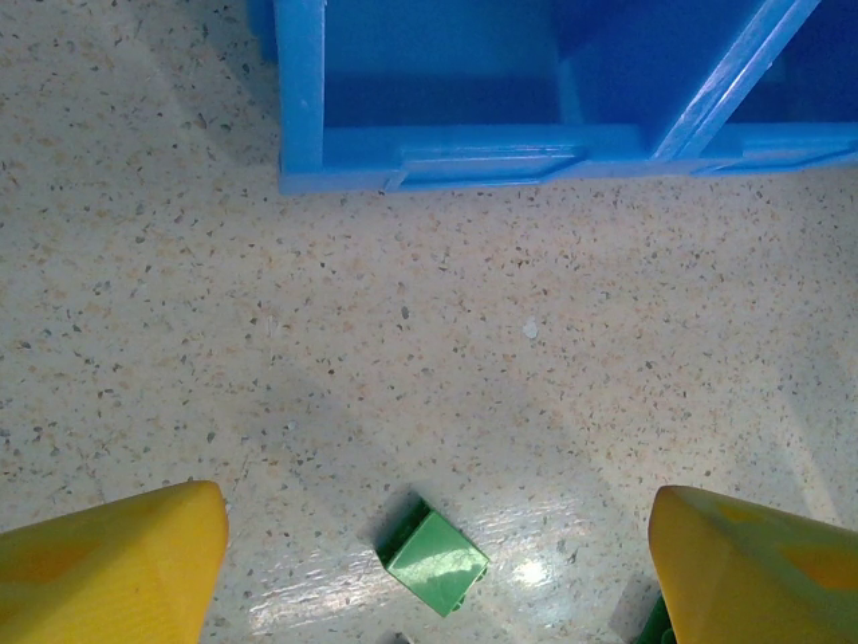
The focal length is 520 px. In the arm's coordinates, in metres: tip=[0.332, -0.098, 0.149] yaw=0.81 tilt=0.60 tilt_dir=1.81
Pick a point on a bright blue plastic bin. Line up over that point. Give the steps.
Bright blue plastic bin: pixel (409, 94)
Where the gripper would land: (326, 407)
Error right in the picture ≈ 0.034 m
Error up in the picture ≈ 0.137 m
Picture right, in the arm's axes = (cos(yaw), sin(yaw)) = (cos(0.81), sin(0.81)) = (0.689, 0.724)
Picture up, in the arm's axes = (-sin(yaw), cos(yaw)) = (-0.724, 0.689)
Move = error right * picture right + error up * picture up = 0.034 * (0.689, 0.724) + 0.137 * (-0.724, 0.689) = (-0.076, 0.119) m
Goal = tip + move = (0.332, -0.098) + (-0.076, 0.119) = (0.256, 0.021) m
Length of the move = sqrt((-0.076)^2 + 0.119^2) = 0.141 m
Lined up before the move (within 0.02 m)? 0.141 >= 0.02, so no
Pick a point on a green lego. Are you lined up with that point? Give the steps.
Green lego: pixel (433, 560)
Where the gripper would land: (326, 407)
Error right in the picture ≈ 0.044 m
Error up in the picture ≈ -0.065 m
Picture right, in the arm's axes = (cos(yaw), sin(yaw)) = (cos(0.81), sin(0.81)) = (0.689, 0.724)
Picture up, in the arm's axes = (-sin(yaw), cos(yaw)) = (-0.724, 0.689)
Move = error right * picture right + error up * picture up = 0.044 * (0.689, 0.724) + (-0.065) * (-0.724, 0.689) = (0.077, -0.013) m
Goal = tip + move = (0.332, -0.098) + (0.077, -0.013) = (0.409, -0.111) m
Length of the move = sqrt(0.077^2 + (-0.013)^2) = 0.078 m
Lined up (within 0.02 m)? 0.078 >= 0.02, so no
